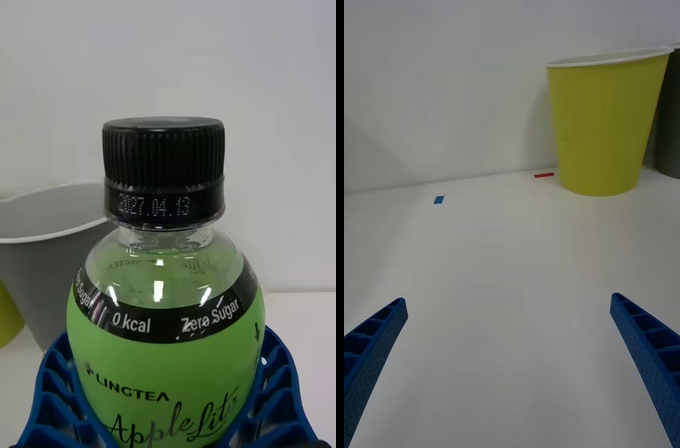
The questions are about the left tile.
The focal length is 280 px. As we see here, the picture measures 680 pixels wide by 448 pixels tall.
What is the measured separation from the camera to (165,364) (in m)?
0.072

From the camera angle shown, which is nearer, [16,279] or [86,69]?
[16,279]

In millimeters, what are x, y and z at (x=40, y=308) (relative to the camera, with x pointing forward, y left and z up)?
(322, 146, -97)

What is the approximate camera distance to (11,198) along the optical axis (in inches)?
16.16

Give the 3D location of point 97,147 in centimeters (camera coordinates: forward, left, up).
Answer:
(42.2, 10.4, 12.1)

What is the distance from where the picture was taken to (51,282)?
11.89 inches

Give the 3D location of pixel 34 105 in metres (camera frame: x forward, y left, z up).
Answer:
(0.411, 0.197, 0.181)

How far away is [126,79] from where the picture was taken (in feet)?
1.249

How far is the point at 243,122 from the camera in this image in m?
0.387

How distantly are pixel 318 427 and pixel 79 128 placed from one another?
48.7 cm

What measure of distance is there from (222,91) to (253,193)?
15.5 centimetres

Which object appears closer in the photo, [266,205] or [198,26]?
[198,26]

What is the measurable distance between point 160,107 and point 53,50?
0.166m

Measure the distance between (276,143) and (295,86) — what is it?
75 mm

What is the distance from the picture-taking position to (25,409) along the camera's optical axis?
1.118 ft

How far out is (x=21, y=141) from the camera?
0.438m

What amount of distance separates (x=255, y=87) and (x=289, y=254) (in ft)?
0.897

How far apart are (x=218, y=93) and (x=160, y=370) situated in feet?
1.254

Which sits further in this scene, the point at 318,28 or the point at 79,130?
the point at 79,130

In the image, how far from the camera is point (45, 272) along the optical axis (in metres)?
0.293

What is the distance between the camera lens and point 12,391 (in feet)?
1.195
